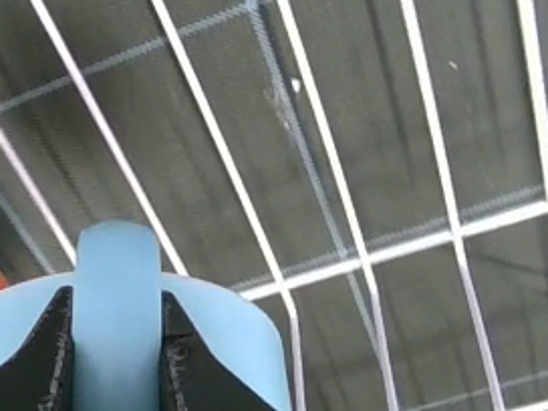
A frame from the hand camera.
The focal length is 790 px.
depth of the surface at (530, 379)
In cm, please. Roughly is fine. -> It's about 37 centimetres away.
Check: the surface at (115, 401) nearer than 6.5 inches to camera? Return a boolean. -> True
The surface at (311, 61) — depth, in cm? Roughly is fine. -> Maybe 26 centimetres.
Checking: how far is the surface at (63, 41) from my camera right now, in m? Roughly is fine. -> Its depth is about 0.24 metres.
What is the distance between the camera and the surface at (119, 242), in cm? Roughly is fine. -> The camera is 12 centimetres from the surface at (119, 242).
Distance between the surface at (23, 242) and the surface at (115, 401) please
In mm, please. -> Just about 190 millimetres.
